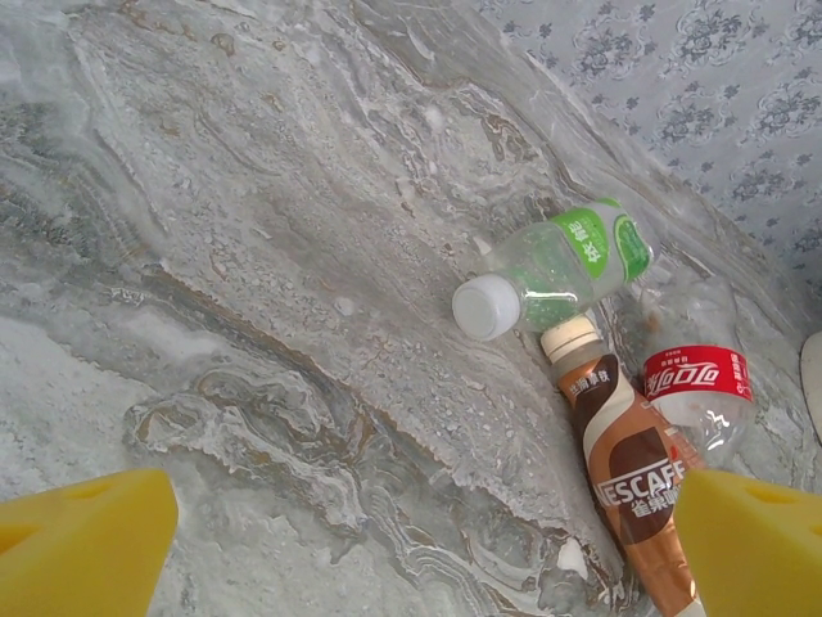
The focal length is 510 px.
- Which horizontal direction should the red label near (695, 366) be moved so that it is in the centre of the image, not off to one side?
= left
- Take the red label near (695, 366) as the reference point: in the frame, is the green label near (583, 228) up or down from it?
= up
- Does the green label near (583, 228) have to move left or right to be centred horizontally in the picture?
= left
